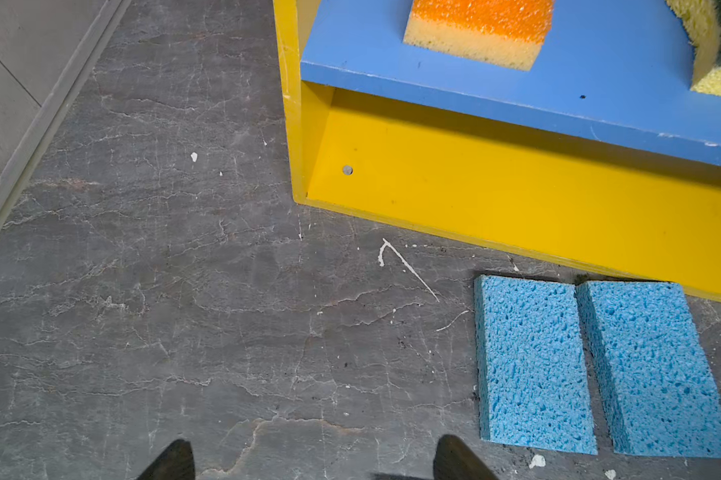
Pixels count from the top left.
Input: Suppose a robot must pull the blue sponge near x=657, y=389, not push it, so it lines up with the image centre. Which side of the blue sponge should the gripper hold, left or right? Format: JSON
Output: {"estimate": "left"}
Input: Which way should the gripper drift, right or left, to bump into the blue sponge? Format: JSON
Output: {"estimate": "right"}
